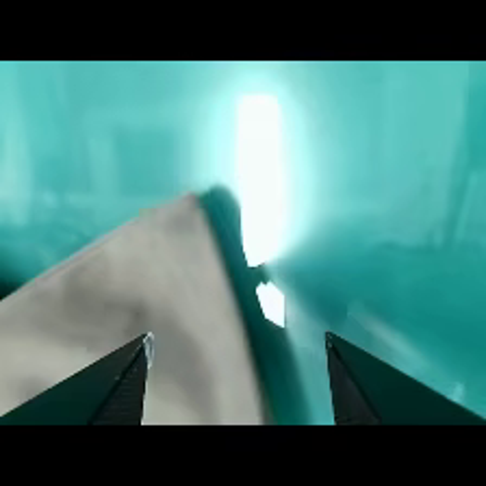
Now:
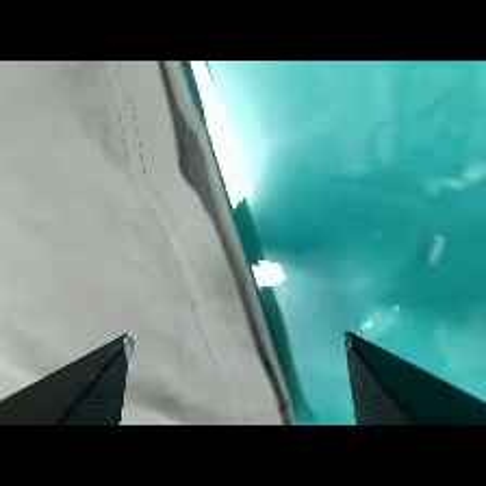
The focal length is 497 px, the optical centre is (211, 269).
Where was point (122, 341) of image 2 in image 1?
on the gripper
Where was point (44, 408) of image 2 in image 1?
on the gripper
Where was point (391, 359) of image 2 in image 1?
on the gripper
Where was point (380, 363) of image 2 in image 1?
on the gripper
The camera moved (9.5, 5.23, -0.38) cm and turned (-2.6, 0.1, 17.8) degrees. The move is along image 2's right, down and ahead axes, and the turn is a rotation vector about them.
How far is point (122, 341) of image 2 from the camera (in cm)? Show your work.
In image 1: it moves with the camera, so can't triangulate
Estimated depth: about 15.7 cm
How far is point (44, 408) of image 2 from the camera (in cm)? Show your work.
In image 1: it moves with the camera, so can't triangulate
Estimated depth: about 10.9 cm
